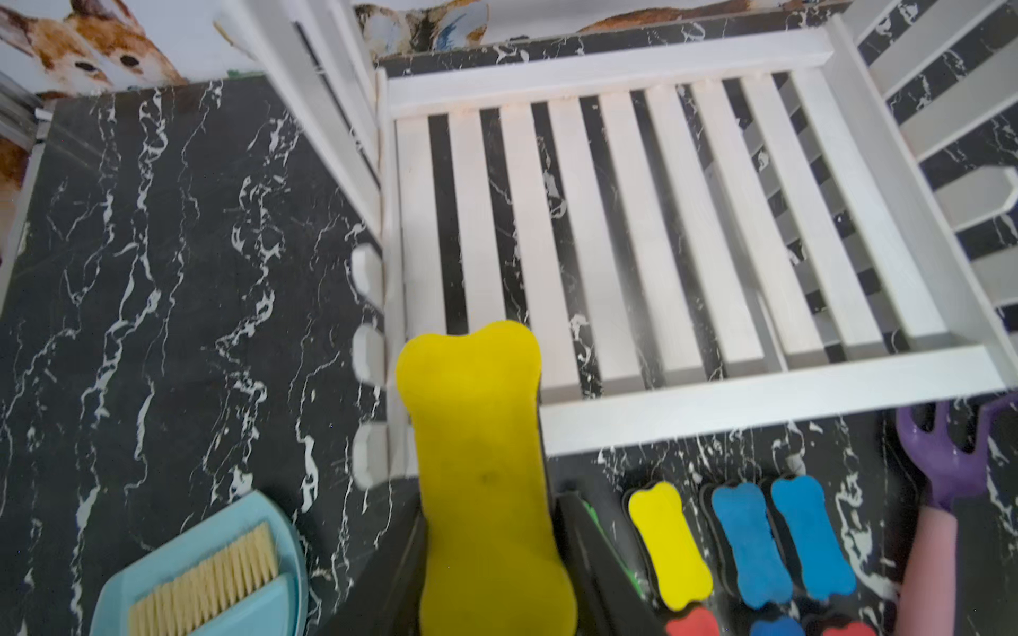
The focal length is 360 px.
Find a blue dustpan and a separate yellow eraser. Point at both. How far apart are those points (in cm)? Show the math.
Blue dustpan: pixel (270, 612), depth ≈ 24.7 cm
Separate yellow eraser: pixel (684, 577), depth ≈ 24.6 cm
Gap in the image plane ≈ 28.8 cm
Depth gap = 24.7 - 24.6 = 0.1 cm
Total distance = √(gap in the image plane² + depth gap²) = √(28.8² + 0.1²) = 28.8 cm
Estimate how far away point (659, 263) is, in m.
0.186
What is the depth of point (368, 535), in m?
0.273
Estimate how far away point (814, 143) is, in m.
0.221
